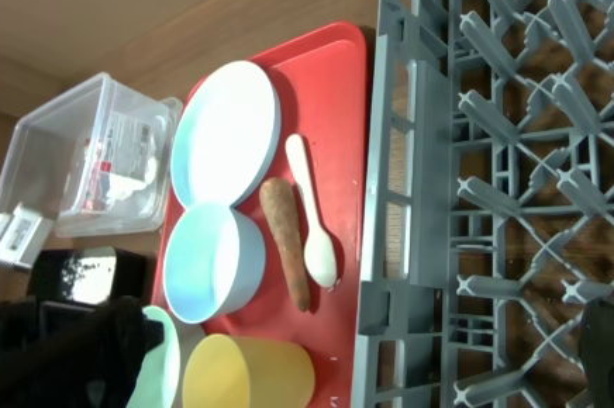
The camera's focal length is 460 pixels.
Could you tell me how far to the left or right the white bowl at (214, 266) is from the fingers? Left: 0.160 m.
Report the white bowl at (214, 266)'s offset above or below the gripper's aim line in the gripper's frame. Down: 0.244 m.
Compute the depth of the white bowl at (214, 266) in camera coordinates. 0.491 m.
